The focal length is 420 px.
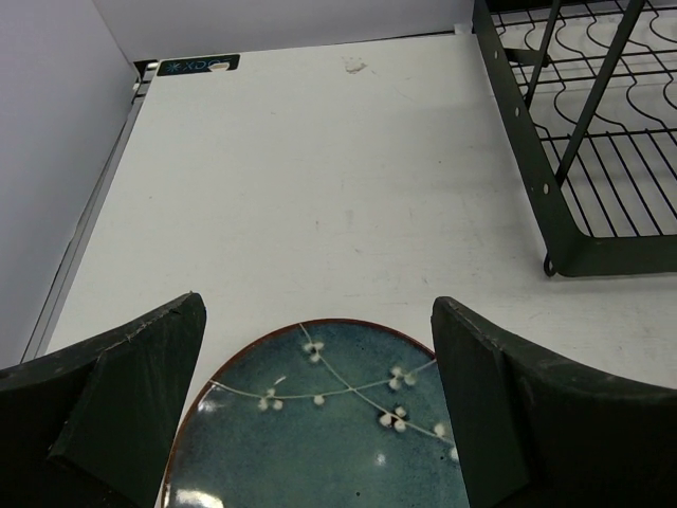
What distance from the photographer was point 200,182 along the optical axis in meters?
0.44

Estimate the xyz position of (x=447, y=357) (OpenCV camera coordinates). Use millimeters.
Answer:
(36, 30, 127)

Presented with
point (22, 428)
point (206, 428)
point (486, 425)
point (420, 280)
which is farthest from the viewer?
point (420, 280)

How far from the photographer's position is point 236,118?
48.6 centimetres

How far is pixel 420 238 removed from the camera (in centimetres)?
37.2

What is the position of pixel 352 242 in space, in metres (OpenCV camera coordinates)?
(0.020, -0.014, 0.378)

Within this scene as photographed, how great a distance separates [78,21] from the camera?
48.9 cm

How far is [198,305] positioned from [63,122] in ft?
1.43

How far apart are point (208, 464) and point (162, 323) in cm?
20.4

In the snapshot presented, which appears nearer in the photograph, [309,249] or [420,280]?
[420,280]

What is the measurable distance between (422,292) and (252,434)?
0.17 metres

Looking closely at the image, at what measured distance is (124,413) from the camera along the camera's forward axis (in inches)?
3.71

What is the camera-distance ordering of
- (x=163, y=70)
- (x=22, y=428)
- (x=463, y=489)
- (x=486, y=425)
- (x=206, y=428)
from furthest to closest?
(x=163, y=70), (x=206, y=428), (x=463, y=489), (x=486, y=425), (x=22, y=428)

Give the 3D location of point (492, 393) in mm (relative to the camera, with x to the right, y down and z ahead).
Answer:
(36, 30, 92)

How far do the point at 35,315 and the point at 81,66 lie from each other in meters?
0.30

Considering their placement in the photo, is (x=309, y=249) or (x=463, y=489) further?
(x=309, y=249)

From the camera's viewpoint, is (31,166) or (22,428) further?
(31,166)

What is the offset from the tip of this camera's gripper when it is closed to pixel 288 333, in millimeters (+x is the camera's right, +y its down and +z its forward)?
(-26, 40, 160)

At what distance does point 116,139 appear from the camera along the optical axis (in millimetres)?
555

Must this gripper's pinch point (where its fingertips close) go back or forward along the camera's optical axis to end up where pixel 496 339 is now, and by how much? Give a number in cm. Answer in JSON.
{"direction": "back", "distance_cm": 5.2}

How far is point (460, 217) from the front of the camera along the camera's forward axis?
0.38 m

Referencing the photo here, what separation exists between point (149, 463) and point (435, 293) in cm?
27.2

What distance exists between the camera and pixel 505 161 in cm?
40.8

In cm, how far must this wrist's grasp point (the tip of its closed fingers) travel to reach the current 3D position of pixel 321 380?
17.1

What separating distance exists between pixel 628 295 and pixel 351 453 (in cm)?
24.8

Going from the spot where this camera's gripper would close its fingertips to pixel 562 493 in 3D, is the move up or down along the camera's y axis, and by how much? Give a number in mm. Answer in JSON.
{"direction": "down", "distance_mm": 23}

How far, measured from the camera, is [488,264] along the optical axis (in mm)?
352
